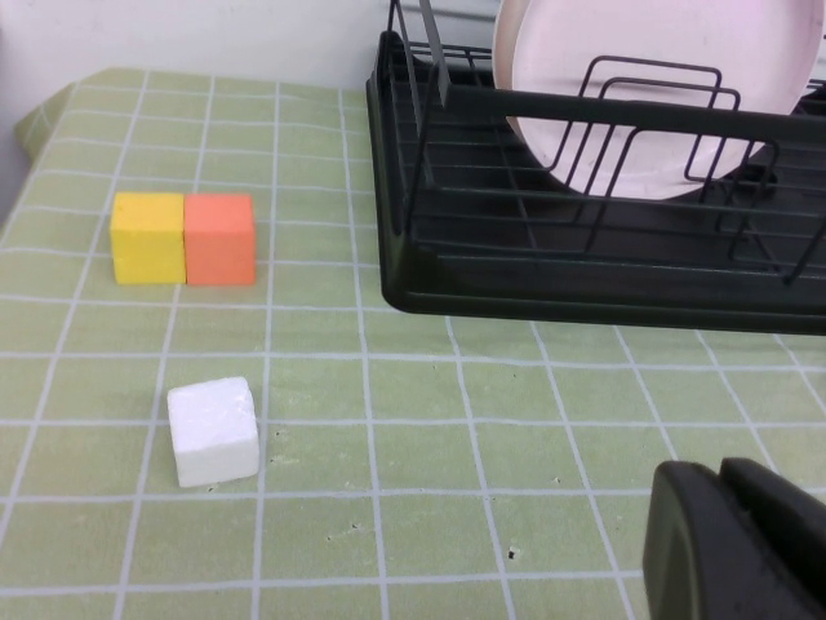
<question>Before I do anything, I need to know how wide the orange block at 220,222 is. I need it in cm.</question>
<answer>3.6 centimeters</answer>
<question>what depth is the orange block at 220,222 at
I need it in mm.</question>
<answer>413 millimeters</answer>
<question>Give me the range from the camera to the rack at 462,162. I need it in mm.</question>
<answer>540 millimeters</answer>
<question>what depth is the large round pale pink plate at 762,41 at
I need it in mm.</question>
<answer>498 millimeters</answer>
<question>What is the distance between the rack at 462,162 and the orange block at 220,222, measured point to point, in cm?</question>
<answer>19.5 centimeters</answer>
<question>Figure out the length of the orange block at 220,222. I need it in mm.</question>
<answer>50 millimeters</answer>
